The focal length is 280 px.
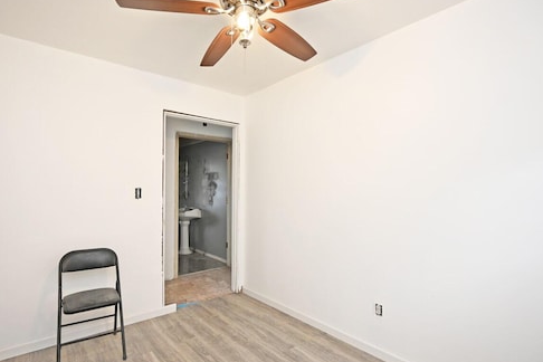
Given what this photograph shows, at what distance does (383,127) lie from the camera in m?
2.30

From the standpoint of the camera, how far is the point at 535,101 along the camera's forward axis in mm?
1689

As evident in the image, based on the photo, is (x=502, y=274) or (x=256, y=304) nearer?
(x=502, y=274)

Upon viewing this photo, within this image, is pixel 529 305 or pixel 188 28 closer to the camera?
pixel 529 305

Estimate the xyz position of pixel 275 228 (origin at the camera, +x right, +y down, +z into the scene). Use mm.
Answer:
(25, 539, 3186)

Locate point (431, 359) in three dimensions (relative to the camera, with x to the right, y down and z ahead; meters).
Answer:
(1.08, 1.22, 2.00)

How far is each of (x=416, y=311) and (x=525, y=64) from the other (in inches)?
65.7

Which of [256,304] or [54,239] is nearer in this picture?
[54,239]

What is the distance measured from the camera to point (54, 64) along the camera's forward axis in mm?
2244

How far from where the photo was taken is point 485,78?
1.84 m

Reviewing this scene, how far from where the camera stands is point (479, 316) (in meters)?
1.82

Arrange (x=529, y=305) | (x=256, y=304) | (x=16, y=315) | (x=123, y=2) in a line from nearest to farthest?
(x=123, y=2) < (x=529, y=305) < (x=16, y=315) < (x=256, y=304)

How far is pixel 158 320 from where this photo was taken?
2.70 meters

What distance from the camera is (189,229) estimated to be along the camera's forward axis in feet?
18.2

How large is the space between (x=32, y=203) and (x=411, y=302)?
3002 mm

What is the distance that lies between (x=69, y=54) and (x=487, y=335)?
368 cm

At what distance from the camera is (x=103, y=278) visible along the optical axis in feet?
8.01

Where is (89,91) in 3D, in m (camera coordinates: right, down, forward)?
(-1.64, -0.80, 2.43)

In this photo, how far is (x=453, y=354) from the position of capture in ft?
6.28

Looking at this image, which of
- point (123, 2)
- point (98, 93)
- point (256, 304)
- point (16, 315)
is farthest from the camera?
point (256, 304)

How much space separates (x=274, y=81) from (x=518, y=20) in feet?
6.45

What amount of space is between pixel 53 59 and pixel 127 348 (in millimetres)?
2470

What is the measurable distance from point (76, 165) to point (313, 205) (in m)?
2.18
